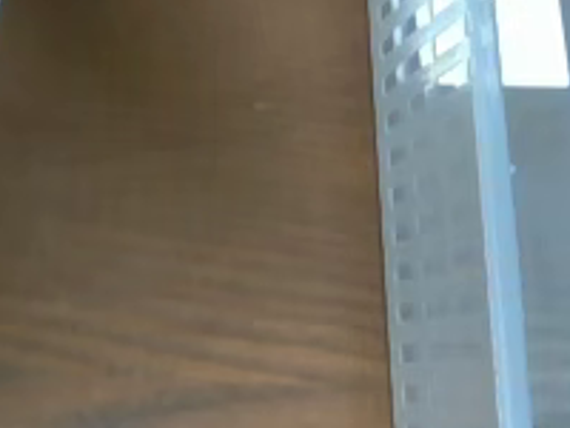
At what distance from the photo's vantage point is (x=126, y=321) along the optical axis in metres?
0.308

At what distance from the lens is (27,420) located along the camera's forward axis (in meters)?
0.291

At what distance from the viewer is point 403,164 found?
13.14 inches

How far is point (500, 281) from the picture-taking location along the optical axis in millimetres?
263

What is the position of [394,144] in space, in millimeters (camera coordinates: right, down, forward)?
(36, -24, 339)

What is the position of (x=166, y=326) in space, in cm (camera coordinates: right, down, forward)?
(-4.1, 3.8, 31.3)

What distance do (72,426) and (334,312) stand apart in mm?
100

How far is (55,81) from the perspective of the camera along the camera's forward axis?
1.029 feet

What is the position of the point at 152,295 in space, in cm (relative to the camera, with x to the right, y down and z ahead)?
(-4.6, 2.8, 31.3)

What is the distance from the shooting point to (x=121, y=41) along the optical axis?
32.5cm

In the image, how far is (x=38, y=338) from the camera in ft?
0.973

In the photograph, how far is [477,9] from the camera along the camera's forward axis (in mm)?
274

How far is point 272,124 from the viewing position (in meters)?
0.340

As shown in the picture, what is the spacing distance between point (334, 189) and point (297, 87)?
40 millimetres
